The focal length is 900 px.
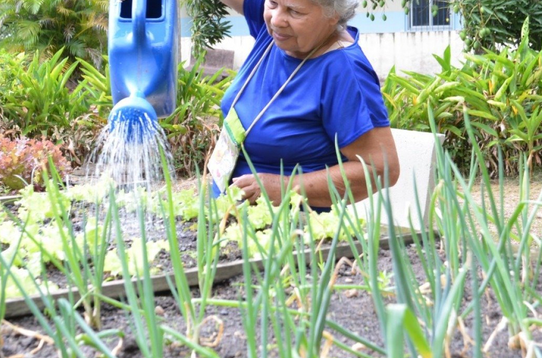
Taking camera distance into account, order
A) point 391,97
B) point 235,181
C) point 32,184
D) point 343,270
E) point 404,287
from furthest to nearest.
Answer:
point 391,97, point 32,184, point 235,181, point 343,270, point 404,287

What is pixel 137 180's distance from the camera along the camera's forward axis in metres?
2.68

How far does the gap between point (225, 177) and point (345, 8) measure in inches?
25.9

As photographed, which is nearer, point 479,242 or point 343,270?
point 479,242

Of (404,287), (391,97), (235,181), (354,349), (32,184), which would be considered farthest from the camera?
(391,97)

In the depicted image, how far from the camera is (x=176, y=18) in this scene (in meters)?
2.83

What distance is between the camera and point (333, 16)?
2.68 m

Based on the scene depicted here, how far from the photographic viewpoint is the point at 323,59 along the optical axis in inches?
108

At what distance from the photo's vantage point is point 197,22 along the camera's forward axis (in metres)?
10.2

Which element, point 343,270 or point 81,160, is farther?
point 81,160

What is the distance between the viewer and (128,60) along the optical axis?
2.62m

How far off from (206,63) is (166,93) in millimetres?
15819

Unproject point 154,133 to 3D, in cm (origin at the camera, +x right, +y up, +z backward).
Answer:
(-34, 13, -263)

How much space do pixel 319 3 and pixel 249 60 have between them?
0.47 m

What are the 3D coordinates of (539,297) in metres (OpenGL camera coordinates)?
(0.50, -0.22, -1.67)

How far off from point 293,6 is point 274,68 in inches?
11.6

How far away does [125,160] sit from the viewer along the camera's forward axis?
266cm

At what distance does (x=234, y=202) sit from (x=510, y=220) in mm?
924

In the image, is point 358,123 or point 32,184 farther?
point 32,184

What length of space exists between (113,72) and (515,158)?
4659 mm

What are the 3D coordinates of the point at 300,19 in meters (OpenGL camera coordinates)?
(0.09, 0.47, -2.62)

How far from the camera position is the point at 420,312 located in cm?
152

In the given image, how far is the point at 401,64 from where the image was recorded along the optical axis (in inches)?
690
